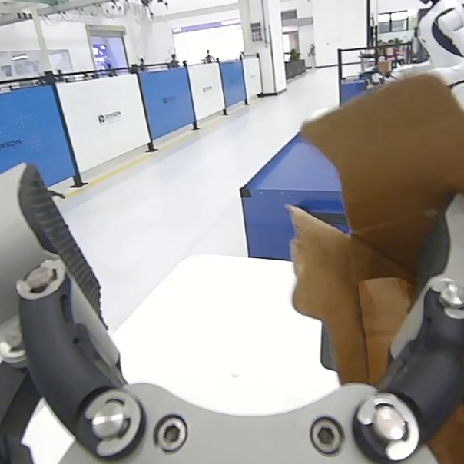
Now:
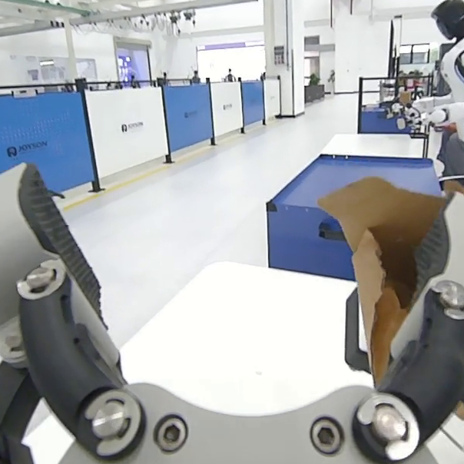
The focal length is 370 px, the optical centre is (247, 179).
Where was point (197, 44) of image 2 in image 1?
[172, 27]
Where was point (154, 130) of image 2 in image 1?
[133, 118]
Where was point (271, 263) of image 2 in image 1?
[251, 253]
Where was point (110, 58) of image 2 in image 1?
[84, 47]
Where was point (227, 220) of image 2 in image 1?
[214, 205]
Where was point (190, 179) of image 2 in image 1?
[173, 166]
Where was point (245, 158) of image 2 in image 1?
[228, 141]
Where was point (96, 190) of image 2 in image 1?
[78, 184]
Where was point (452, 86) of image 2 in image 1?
[431, 51]
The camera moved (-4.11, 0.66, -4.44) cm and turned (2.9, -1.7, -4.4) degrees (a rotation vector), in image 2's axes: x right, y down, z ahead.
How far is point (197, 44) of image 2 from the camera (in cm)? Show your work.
Match in image 1: (172, 27)
Lens distortion: small
Corrected for the turn = (172, 27) rotated by (-2.9, 1.7, 4.4) degrees = (196, 44)
Parallax in x = 196 - 197 = -1 px, too small to triangulate
Depth ≈ 707.9 cm
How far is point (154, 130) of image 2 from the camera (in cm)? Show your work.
Match in image 1: (133, 118)
Lens distortion: small
Corrected for the turn = (133, 118) rotated by (-2.9, 1.7, 4.4) degrees = (150, 130)
Parallax in x = 150 - 154 = -4 px, too small to triangulate
Depth ≈ 448.6 cm
